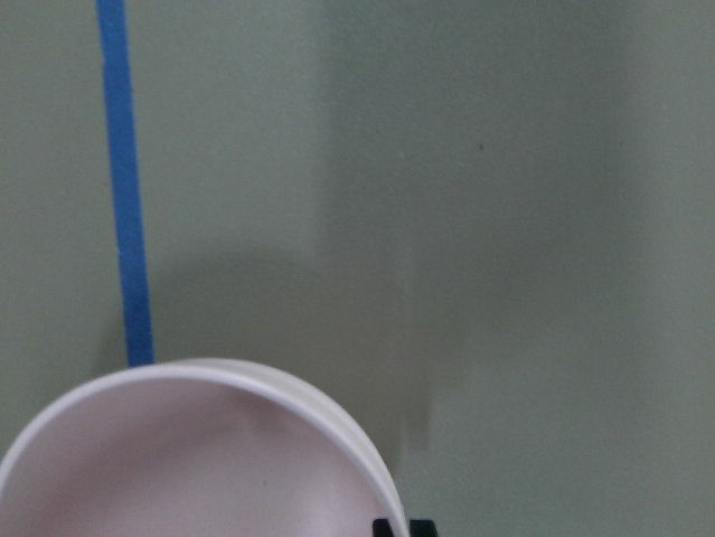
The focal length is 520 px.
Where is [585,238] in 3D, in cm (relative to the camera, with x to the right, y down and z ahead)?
(8.0, -1.0, 18.1)

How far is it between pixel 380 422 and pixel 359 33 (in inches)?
5.45

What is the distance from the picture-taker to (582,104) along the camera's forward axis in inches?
6.94

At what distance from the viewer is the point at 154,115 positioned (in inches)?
7.20

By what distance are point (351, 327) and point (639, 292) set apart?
0.102 meters

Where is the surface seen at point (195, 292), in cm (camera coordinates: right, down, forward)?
(-5.9, 0.9, 18.9)

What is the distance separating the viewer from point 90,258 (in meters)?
0.189

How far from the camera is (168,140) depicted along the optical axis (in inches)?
7.23

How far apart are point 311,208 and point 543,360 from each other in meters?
0.100

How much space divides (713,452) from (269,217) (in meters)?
0.182

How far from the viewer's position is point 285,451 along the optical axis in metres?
0.185

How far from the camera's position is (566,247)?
0.181 metres

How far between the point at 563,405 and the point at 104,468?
15.9cm

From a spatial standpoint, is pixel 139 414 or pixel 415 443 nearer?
pixel 139 414

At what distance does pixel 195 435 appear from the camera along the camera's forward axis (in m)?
0.180

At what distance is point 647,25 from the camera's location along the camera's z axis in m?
0.172

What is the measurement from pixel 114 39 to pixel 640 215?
19.4 cm

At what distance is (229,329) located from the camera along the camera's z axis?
0.623 ft

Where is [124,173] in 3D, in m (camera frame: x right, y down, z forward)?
(-0.084, -0.034, 0.185)
